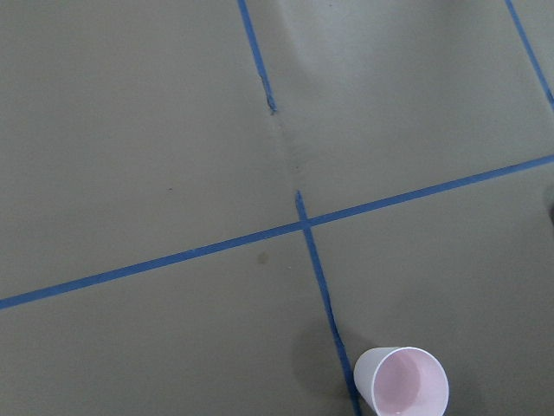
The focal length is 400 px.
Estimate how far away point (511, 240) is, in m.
0.515
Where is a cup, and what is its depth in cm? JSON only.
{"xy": [402, 381], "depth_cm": 45.6}
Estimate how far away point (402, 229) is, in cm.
49.8
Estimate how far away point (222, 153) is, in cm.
48.6
